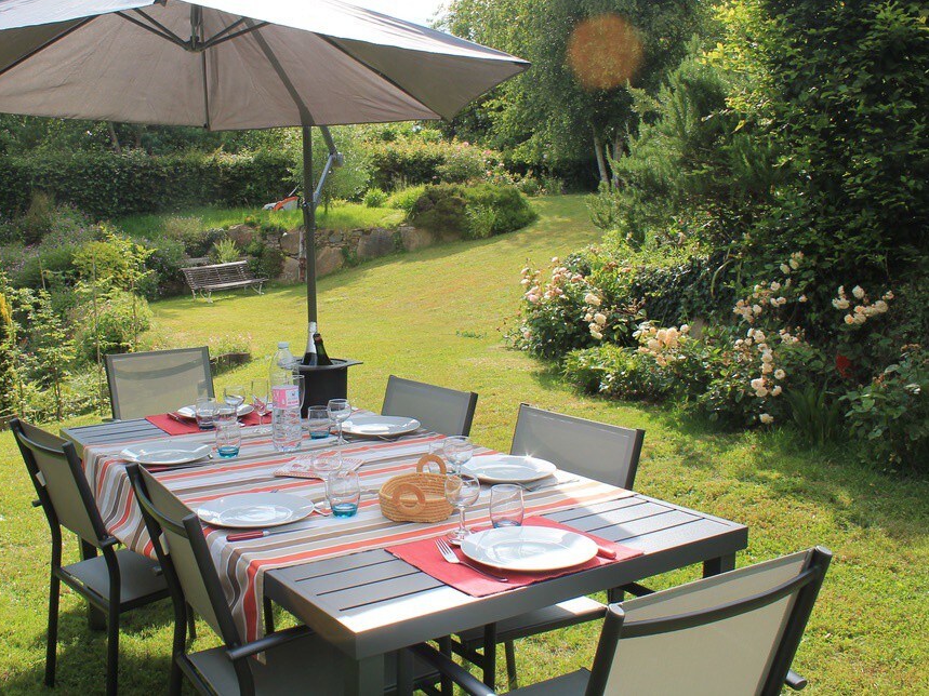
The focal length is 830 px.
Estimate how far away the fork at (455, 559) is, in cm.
194.9
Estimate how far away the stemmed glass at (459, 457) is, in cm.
255.8
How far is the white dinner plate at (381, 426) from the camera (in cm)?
319.5
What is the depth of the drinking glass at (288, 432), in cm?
299.8
